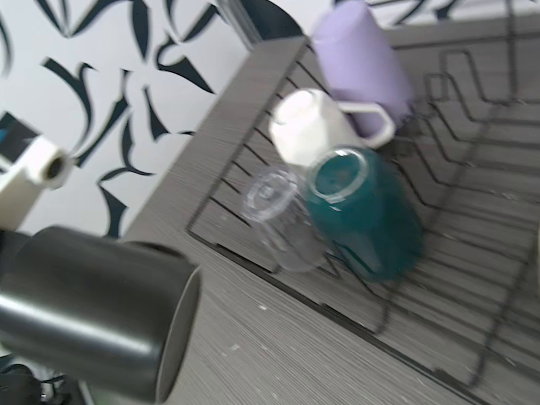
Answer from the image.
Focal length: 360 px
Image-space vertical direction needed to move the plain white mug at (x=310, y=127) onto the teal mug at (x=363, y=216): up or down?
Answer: down
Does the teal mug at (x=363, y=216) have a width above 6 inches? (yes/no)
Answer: No.
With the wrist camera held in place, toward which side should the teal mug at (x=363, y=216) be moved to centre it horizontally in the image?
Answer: left
